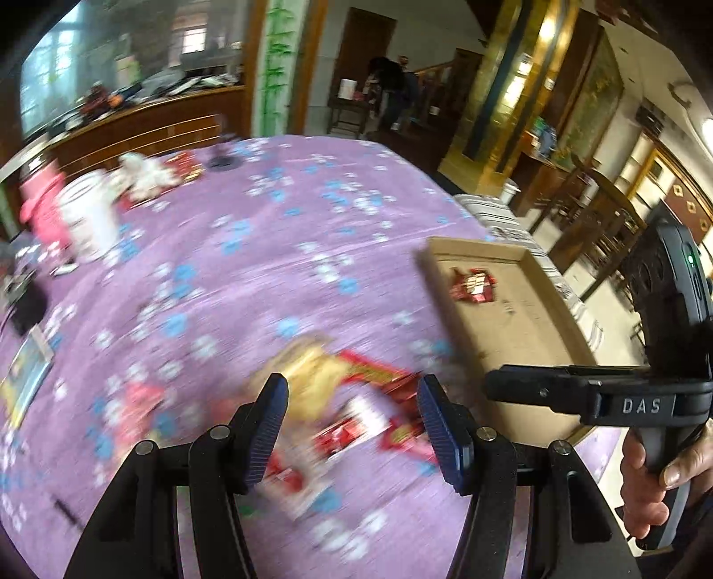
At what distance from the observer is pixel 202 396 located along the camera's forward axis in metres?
0.200

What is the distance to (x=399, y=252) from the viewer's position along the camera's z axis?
372 mm

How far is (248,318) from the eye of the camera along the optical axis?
0.255 metres

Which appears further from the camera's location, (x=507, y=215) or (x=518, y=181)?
(x=518, y=181)

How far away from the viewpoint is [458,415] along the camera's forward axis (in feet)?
0.280

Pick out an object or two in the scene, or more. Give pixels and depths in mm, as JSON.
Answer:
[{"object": "shallow cardboard box", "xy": [526, 352], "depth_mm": 294}, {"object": "purple flowered tablecloth", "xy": [250, 276], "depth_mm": 287}]

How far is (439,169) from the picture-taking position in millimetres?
2114

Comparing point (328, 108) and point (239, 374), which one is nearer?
point (239, 374)

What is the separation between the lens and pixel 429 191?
0.518m

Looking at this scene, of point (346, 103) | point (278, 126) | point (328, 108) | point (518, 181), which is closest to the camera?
point (278, 126)

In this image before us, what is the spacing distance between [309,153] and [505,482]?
0.629m

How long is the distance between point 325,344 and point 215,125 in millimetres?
1084

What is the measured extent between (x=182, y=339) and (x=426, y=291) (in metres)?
0.282

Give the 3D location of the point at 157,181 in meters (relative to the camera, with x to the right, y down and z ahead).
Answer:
(-0.346, -0.224, 0.357)

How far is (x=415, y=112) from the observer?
106.91 inches

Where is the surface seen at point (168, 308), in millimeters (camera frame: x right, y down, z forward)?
(-191, 1, 239)

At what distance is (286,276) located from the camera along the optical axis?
0.300 metres

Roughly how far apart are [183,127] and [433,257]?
3.485 ft
